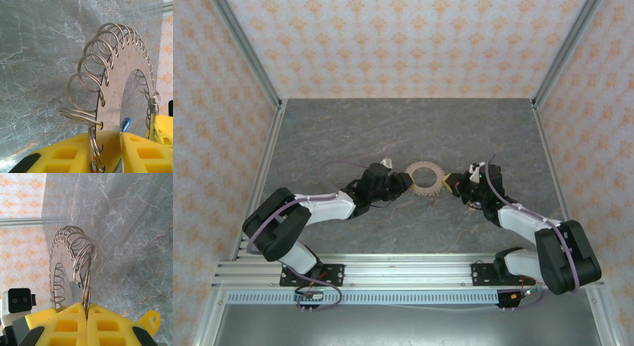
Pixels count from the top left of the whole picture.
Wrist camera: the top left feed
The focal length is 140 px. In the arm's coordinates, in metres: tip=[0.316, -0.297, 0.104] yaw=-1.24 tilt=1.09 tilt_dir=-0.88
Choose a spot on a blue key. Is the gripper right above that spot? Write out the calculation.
Blue key: pixel (126, 125)
Spot straight below the gripper: (27, 117)
Error right in the picture ≈ 0.230 m
Error up in the picture ≈ -0.092 m
Picture right, in the arm's axes = (cos(yaw), sin(yaw)) = (cos(-1.24), sin(-1.24)) = (0.325, -0.946)
Picture up, in the arm's axes = (-sin(yaw), cos(yaw)) = (0.946, 0.325)
Move = error right * picture right + error up * picture up = 0.230 * (0.325, -0.946) + (-0.092) * (0.946, 0.325) = (-0.012, -0.247) m
Target = tip + move = (0.316, -0.297) + (-0.012, -0.247) = (0.304, -0.544) m
Length of the move = sqrt((-0.012)^2 + (-0.247)^2) = 0.247 m
Lined up (within 0.02 m)? 0.247 >= 0.02, so no
